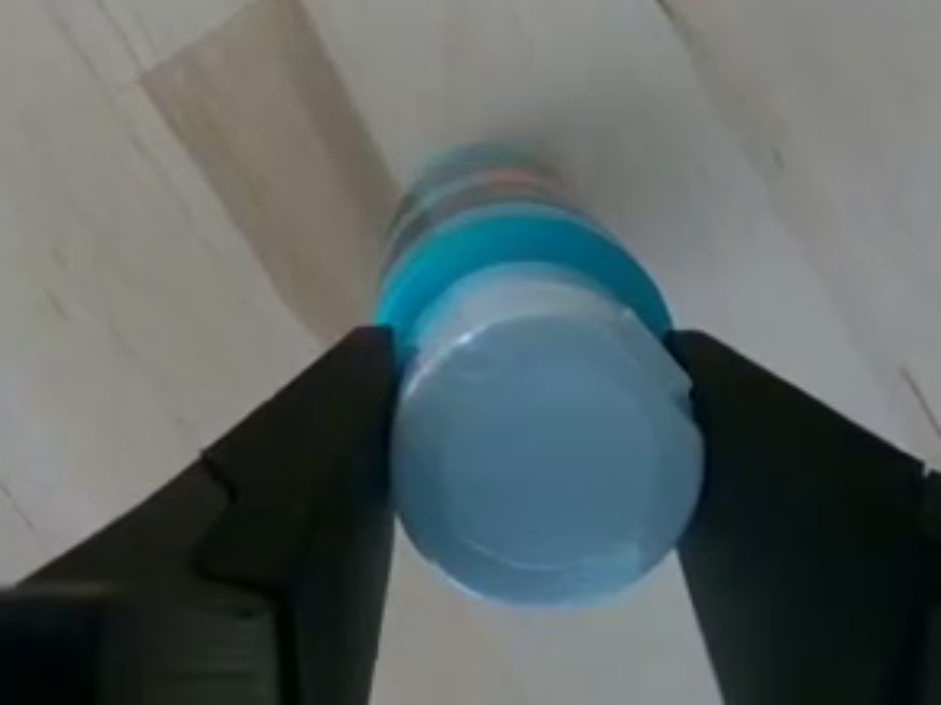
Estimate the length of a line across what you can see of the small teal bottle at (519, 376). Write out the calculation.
Actual span ~ 2.3 cm
Endpoints: (403, 388), (670, 361)
Span in the image = sqrt((670 - 403)**2 + (388 - 361)**2) = 268 px
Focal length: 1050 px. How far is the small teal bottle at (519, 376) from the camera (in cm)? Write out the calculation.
Depth = focal length * actual span / span in the image = 1050 * 2.3 / 268 = 9.0 cm
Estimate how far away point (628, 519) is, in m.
0.089
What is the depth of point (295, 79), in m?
0.183
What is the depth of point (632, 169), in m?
0.189
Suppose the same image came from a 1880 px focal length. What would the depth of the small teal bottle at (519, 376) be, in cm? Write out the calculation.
Depth = focal length * actual span / span in the image = 1880 * 2.3 / 268 = 16.1 cm
